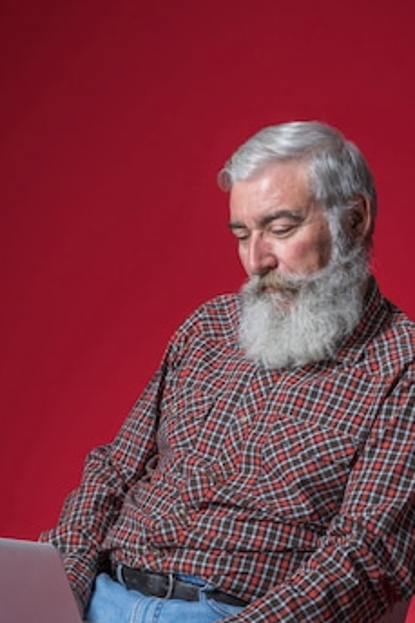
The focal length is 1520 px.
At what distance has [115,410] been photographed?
404cm

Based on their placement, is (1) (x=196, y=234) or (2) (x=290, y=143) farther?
(1) (x=196, y=234)

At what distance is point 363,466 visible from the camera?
231 centimetres

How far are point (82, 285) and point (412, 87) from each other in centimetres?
102

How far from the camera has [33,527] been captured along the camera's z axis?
402 cm

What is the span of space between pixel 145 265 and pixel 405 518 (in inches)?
74.6

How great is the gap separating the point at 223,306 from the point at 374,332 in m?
0.35

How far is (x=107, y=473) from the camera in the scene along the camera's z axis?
8.77ft

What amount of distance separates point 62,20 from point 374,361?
199cm

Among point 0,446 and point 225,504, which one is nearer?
point 225,504

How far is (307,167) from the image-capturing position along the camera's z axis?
2.51 metres

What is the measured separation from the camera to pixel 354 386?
2.41 meters

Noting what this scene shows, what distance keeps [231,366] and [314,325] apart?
200mm

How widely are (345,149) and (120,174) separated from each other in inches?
62.3

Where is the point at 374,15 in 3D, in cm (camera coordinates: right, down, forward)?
(45, -79, 405)

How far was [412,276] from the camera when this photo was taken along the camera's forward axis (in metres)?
4.01

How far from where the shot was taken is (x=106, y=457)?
270 centimetres

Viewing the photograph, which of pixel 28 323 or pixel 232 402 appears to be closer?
pixel 232 402

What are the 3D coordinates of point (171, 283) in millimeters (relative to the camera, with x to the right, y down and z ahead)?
(-96, -74, 4031)

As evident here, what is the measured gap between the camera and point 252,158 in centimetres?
253

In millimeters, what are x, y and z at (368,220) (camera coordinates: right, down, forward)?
(272, -154, 2566)
